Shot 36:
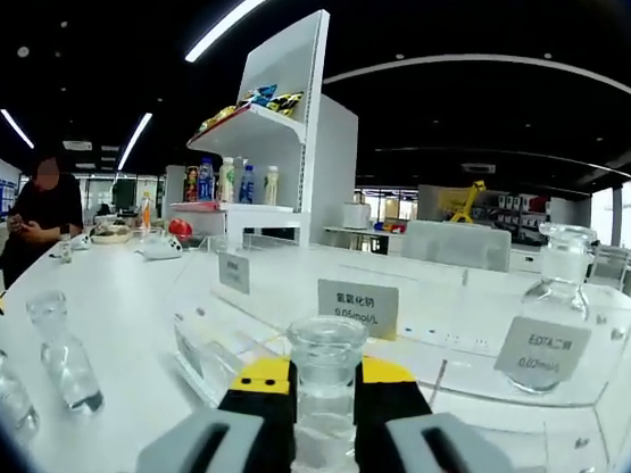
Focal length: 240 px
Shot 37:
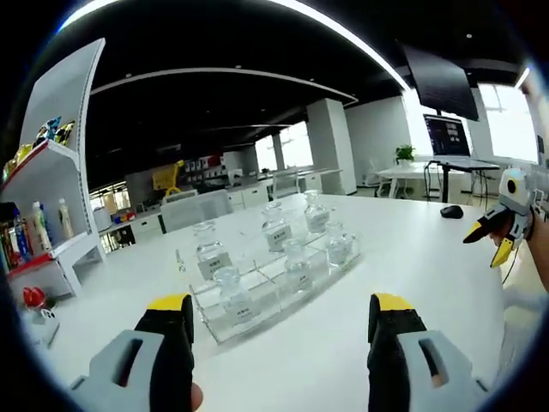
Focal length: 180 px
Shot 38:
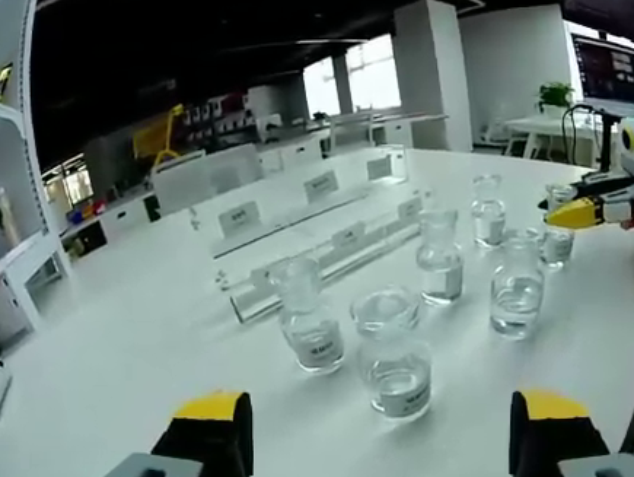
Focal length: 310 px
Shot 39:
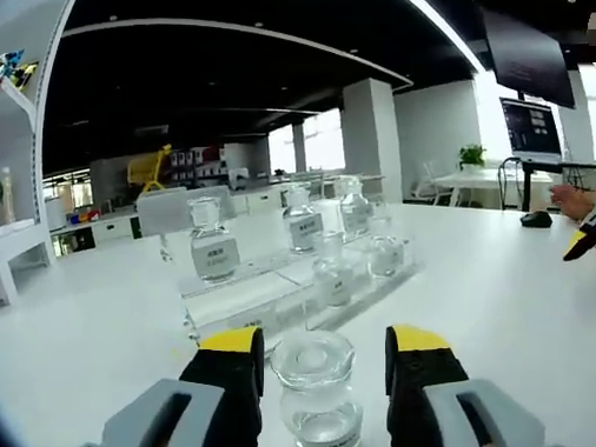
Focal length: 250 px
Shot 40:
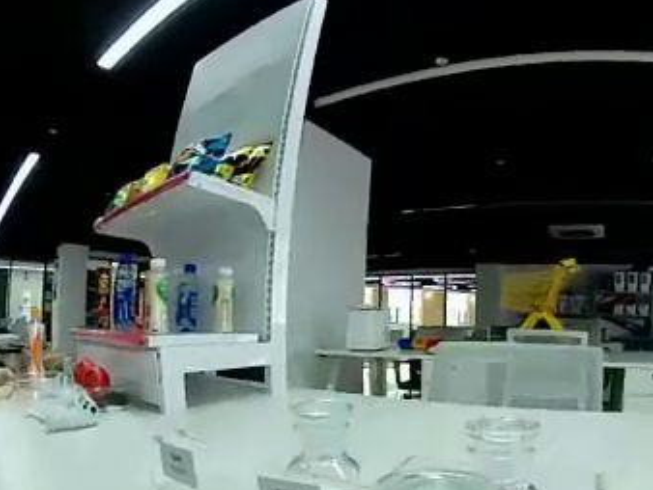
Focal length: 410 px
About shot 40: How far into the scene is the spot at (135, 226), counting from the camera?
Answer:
Approx. 129.0 cm.
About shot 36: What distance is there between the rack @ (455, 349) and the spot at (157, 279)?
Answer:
Approx. 53.7 cm.
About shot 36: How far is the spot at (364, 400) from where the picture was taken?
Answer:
Approx. 6.4 cm.
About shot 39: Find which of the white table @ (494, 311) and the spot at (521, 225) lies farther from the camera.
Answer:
The spot at (521, 225).
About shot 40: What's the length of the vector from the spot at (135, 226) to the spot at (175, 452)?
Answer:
Approx. 117.2 cm.
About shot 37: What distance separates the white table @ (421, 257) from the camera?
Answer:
Approx. 29.1 cm.
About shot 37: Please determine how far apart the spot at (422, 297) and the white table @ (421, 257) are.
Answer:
Approx. 12.8 cm.
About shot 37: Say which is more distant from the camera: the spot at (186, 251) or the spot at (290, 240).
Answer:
The spot at (186, 251).
